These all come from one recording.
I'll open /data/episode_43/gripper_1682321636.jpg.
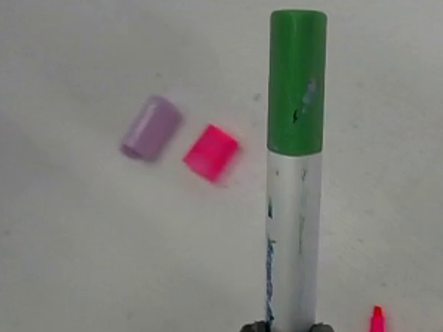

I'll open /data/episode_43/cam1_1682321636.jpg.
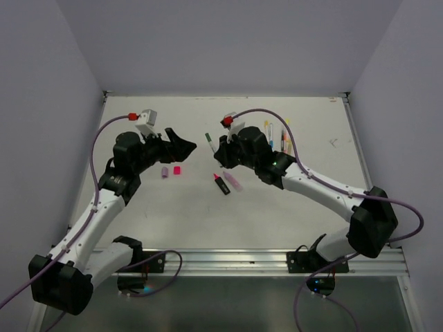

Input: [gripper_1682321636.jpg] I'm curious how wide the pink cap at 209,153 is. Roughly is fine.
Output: Around 0.03 m
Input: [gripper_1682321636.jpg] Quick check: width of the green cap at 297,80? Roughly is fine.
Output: Around 0.01 m
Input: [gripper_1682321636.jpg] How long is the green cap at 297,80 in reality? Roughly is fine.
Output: Around 0.03 m
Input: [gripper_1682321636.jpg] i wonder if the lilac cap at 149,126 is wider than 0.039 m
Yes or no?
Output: No
